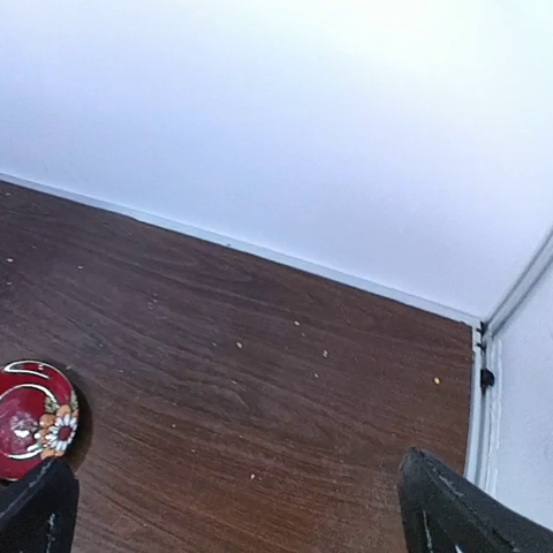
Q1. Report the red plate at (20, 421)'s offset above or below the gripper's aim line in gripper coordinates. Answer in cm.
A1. The gripper's vertical error to the red plate at (20, 421), expressed in its own frame, is 23.6 centimetres down.

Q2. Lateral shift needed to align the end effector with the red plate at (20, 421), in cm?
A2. The left/right gap between the gripper fingers and the red plate at (20, 421) measures 25.7 centimetres left.

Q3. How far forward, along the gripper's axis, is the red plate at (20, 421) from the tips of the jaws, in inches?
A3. The approach depth from the fingertips to the red plate at (20, 421) is about 9.2 inches.

